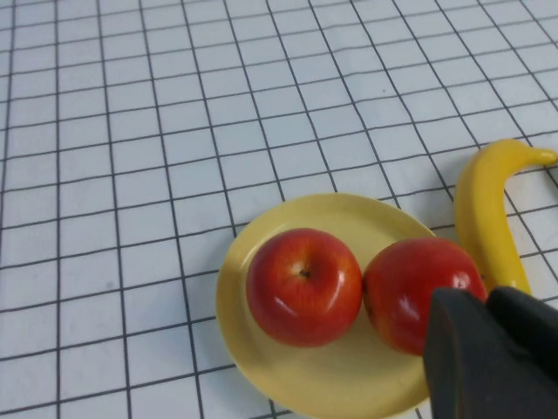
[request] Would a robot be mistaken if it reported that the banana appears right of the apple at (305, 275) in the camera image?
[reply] no
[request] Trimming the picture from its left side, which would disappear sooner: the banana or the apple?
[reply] the apple
